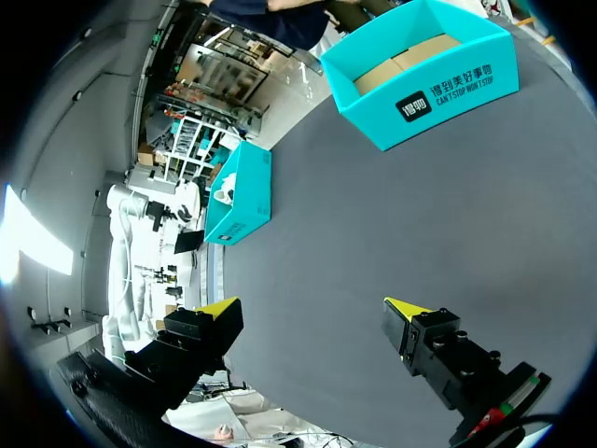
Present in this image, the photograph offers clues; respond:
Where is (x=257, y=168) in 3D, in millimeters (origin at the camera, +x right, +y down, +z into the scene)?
(-200, -222, 666)

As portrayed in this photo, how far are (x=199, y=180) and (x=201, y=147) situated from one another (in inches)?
141.14

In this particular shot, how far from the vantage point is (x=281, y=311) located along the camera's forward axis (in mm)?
525

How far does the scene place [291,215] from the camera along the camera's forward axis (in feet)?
1.839

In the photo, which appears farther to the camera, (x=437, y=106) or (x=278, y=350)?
(x=278, y=350)

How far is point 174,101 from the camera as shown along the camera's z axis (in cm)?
200.1

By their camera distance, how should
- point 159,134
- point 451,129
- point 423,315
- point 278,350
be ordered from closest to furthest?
1. point 423,315
2. point 451,129
3. point 278,350
4. point 159,134

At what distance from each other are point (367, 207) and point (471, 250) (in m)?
0.215

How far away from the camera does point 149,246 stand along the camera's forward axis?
3022mm

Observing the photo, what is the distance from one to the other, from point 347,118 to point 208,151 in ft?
13.202

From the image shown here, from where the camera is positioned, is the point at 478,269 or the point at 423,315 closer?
the point at 423,315

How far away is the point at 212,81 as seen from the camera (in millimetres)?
3409

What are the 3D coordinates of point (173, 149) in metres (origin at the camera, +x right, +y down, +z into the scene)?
(-2.751, -1.581, 2.916)

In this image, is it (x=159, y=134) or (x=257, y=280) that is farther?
(x=159, y=134)

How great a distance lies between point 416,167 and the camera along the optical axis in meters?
0.309

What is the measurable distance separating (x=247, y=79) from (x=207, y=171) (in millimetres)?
2598

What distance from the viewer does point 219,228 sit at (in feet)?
2.171

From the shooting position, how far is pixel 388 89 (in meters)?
0.222

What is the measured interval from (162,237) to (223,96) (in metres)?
3.083

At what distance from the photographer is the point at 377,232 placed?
354mm

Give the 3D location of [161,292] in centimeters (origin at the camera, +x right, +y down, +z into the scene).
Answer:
(-326.3, 135.4, 313.5)

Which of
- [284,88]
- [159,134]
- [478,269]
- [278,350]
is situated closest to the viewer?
[478,269]

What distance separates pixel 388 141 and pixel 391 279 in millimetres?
261
